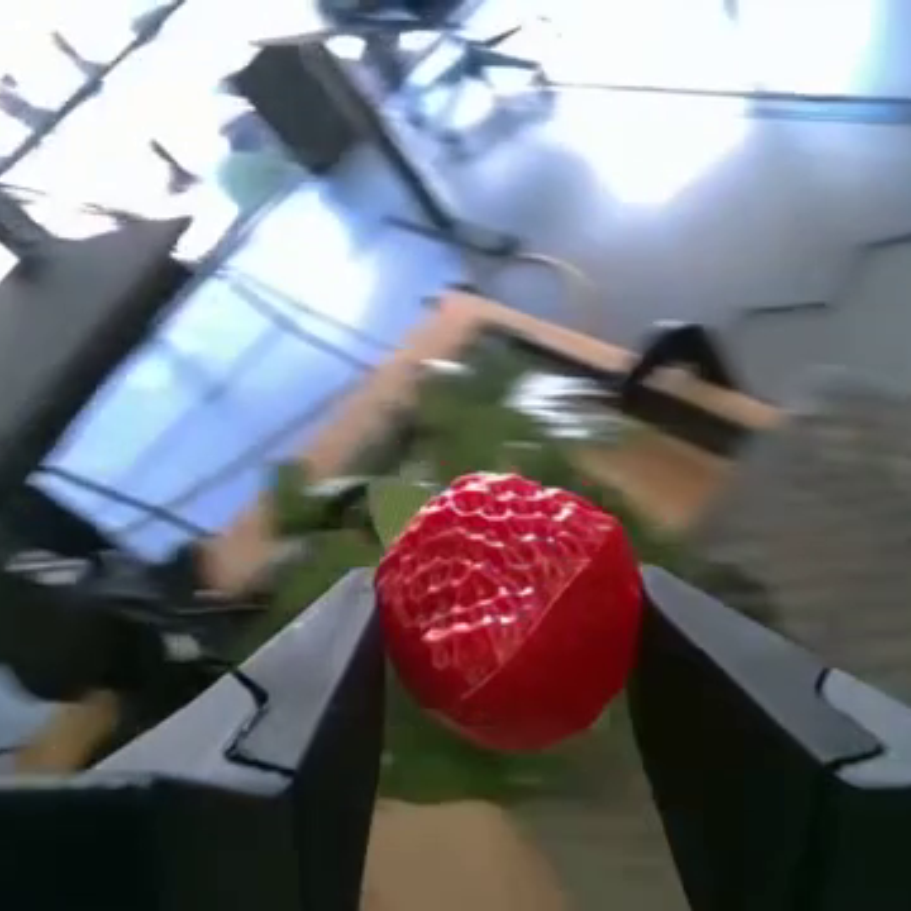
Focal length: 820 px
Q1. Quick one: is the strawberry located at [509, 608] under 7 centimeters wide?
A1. Yes.

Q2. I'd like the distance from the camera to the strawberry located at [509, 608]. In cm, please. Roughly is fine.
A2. 8 centimeters.

